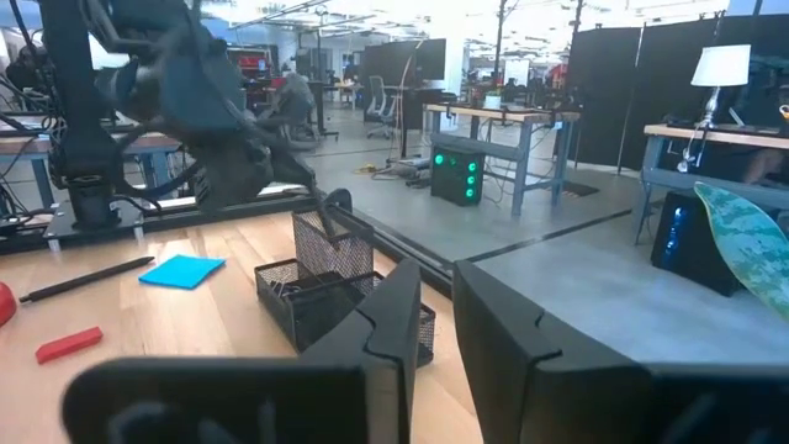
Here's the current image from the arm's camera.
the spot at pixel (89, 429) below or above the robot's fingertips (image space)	below
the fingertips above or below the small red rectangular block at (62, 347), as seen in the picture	above
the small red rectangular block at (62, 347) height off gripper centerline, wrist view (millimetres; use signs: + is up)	-187
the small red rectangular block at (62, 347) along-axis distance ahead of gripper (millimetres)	210
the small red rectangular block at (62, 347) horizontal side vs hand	left
